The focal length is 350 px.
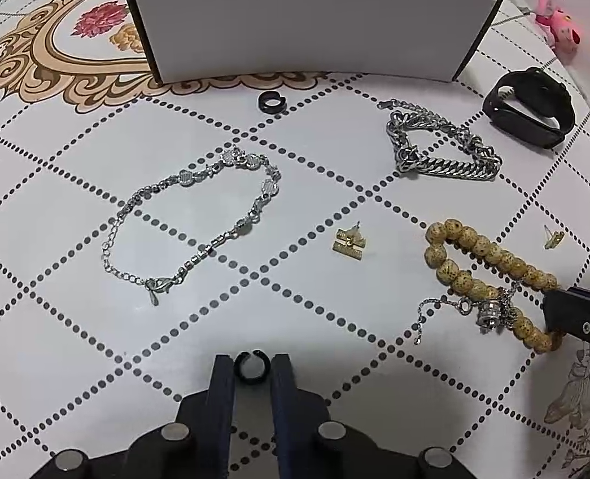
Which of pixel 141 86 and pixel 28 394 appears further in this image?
pixel 141 86

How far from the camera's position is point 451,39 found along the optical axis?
15.2 centimetres

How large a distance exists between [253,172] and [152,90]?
7.6cm

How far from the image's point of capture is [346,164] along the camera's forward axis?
0.16m

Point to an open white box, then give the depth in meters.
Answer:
(303,18), 0.138 meters

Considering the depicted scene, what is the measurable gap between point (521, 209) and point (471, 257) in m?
0.05

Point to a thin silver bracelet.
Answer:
[201,218]

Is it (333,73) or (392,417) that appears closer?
(392,417)

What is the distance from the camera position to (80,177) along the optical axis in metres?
0.14

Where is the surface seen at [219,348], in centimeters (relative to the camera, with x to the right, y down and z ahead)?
(-2.8, 4.1, 12.4)

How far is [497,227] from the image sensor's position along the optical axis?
0.16 metres

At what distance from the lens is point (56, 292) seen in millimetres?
122

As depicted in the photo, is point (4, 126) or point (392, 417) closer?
point (392, 417)

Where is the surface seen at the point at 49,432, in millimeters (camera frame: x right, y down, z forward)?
(-102, 80, 102)

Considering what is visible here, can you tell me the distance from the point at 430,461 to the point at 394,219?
0.343 ft

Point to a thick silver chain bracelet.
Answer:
(444, 148)

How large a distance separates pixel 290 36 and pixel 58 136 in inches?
5.12

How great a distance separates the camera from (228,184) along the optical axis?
0.15 meters

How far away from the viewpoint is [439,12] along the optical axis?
0.13m

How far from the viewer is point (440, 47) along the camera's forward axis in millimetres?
159

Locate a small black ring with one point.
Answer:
(249,366)
